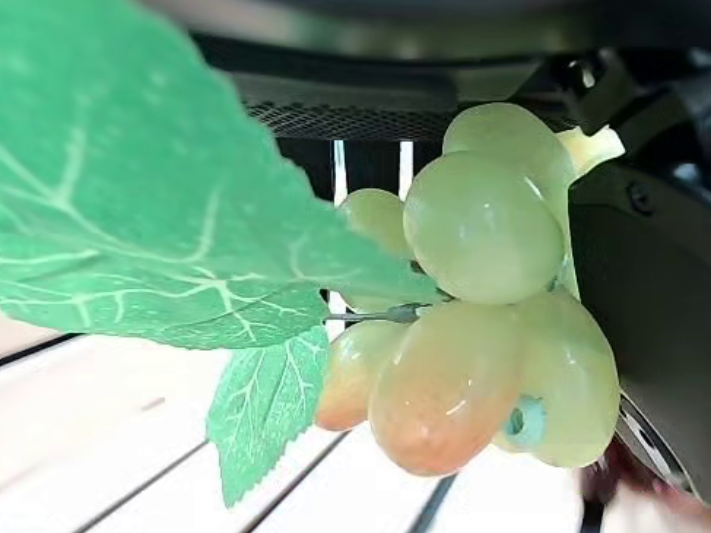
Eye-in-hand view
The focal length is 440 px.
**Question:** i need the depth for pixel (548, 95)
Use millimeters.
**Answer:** 62 mm from the camera.

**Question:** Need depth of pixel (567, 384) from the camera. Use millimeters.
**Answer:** Estimated at 73 mm.

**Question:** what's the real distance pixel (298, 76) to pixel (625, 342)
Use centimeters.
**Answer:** Around 6.6 cm.

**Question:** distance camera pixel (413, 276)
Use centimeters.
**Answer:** Estimated at 7.2 cm.

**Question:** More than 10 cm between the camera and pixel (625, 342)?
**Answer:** No.

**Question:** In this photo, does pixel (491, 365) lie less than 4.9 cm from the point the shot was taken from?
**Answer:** No.

